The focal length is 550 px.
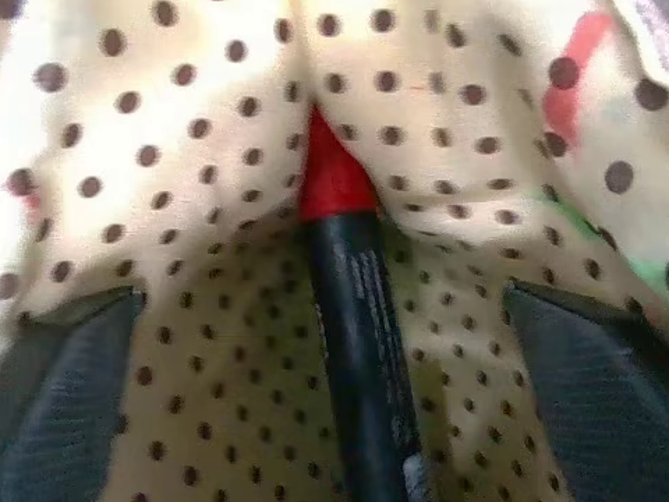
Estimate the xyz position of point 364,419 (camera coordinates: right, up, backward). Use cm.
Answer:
(0.6, -3.6, -11.9)

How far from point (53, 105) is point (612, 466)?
0.088m

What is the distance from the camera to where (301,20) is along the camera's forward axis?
0.099 meters

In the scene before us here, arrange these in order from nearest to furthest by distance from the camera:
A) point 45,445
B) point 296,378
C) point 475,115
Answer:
1. point 45,445
2. point 475,115
3. point 296,378

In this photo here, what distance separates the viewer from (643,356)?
0.071 m

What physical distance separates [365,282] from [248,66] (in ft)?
0.171

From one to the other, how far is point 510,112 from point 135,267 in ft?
0.225

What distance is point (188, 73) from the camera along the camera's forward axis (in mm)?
89

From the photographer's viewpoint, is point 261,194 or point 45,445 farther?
point 261,194

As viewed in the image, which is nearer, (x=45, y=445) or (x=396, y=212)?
(x=45, y=445)

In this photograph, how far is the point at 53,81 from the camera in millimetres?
71

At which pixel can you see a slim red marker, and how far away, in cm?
(353,343), 11.8 cm

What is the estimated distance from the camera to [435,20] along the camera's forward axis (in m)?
0.090

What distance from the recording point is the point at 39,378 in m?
0.064

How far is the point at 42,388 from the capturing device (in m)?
0.063

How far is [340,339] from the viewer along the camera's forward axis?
0.389ft

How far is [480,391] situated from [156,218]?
3.42 inches

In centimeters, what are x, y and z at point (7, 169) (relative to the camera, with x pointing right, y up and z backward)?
(-4.3, 1.1, -7.0)
